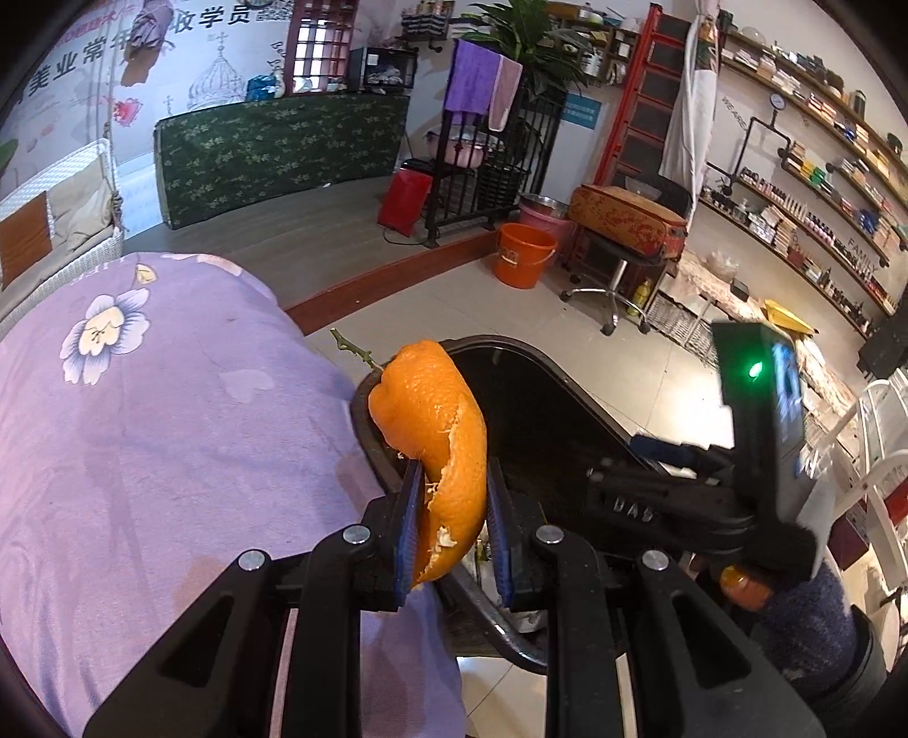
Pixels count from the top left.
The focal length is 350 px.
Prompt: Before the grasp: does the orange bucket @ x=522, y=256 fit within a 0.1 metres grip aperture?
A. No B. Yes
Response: A.

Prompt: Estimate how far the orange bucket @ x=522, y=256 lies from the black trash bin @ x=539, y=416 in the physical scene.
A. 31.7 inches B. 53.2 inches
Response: B.

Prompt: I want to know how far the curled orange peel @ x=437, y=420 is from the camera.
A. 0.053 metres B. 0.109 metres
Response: B.

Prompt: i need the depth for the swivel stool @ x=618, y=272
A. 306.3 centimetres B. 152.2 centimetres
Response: B.

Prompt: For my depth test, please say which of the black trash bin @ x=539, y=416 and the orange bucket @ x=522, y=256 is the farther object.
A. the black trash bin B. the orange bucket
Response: B.

